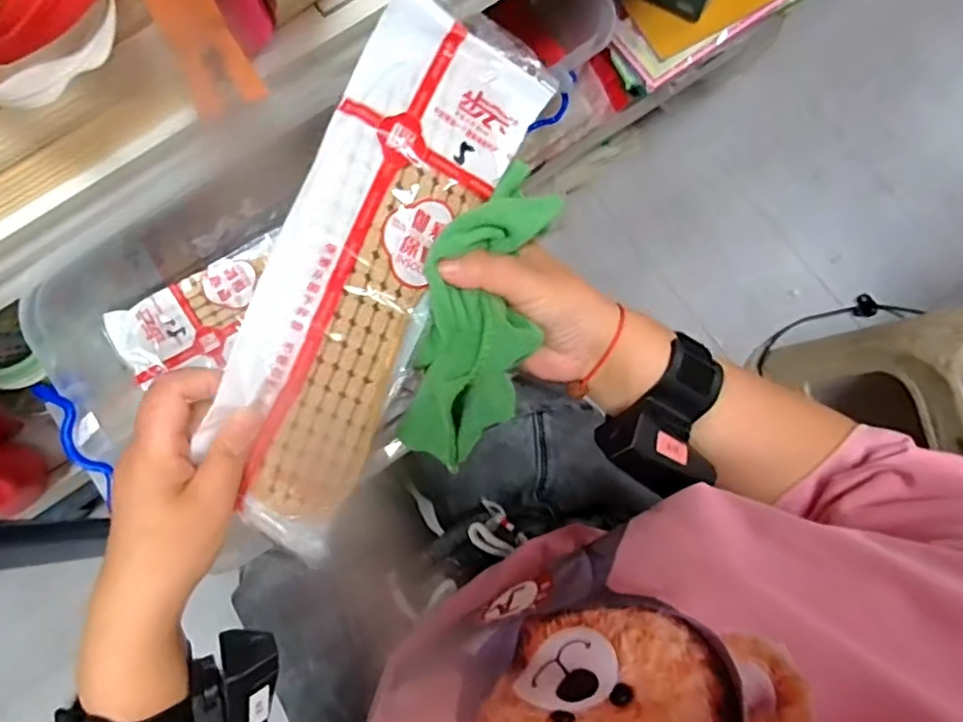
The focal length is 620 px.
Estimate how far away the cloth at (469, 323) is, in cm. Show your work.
Edge pixels: (510, 166), (455, 471)
Real size ≈ 18.1 cm
Size in the image = √((510 - 455)² + (471 - 166)²) = 310 px
Depth = focal length · real size / size in the image = 620 · 18.1 / 310 = 36.2 cm
